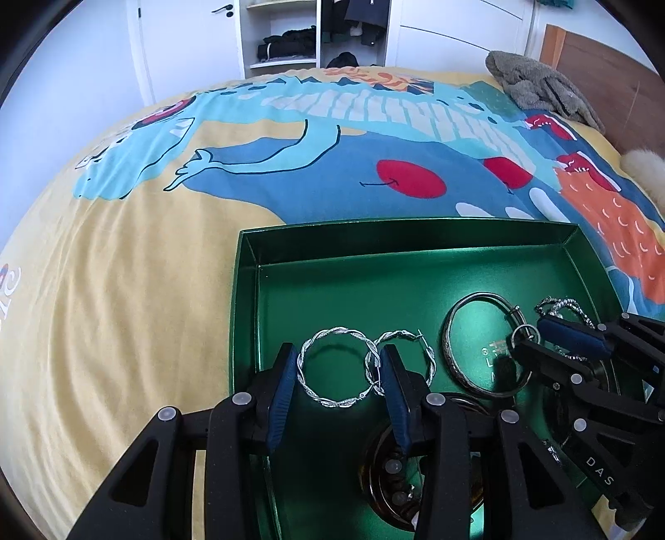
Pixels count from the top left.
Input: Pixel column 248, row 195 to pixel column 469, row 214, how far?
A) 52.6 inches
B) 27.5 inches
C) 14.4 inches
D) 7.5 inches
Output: D
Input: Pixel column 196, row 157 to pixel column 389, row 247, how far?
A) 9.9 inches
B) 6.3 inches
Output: A
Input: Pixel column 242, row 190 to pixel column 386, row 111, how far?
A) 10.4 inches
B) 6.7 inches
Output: A
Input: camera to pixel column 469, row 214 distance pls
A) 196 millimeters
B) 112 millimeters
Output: A
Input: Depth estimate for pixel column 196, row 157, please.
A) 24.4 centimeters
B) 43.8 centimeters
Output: A
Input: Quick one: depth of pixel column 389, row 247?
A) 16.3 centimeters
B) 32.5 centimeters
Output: A
